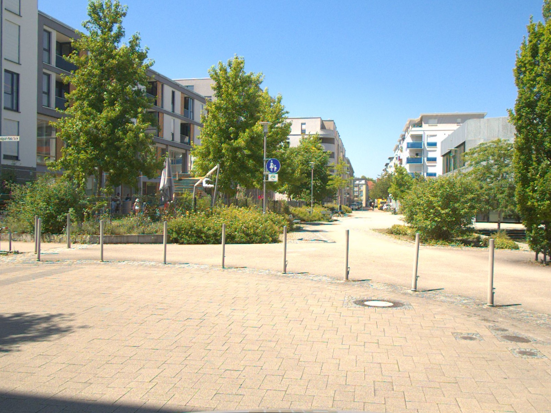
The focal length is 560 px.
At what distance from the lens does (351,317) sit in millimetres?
7443

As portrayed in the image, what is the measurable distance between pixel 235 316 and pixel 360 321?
1.67 meters

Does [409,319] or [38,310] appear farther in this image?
[38,310]

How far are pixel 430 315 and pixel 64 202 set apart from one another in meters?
14.5

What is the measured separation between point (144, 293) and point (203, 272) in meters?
2.72

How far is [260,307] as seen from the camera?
8.12 metres

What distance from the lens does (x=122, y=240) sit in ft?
60.1

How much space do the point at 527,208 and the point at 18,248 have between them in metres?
14.3

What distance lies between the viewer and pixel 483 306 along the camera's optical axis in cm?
837

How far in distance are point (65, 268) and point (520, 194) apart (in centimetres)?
1155

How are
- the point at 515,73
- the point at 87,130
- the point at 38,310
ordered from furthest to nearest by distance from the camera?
the point at 87,130
the point at 515,73
the point at 38,310

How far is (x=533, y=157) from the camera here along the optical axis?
14.8m

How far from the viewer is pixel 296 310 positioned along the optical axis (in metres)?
7.86

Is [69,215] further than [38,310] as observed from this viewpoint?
Yes

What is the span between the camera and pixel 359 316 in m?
7.53

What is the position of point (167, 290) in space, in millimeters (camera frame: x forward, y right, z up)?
(9492, -1845, -1376)

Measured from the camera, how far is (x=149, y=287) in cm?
976

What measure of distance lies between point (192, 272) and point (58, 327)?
16.8 feet

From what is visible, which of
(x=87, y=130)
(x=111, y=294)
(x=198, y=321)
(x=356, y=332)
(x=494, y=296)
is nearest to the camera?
(x=356, y=332)

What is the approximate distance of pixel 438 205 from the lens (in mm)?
21855

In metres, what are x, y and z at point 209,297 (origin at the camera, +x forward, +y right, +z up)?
(8.88, -1.05, -1.39)

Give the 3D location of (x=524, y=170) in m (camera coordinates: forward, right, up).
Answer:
(14.87, 6.60, 0.91)
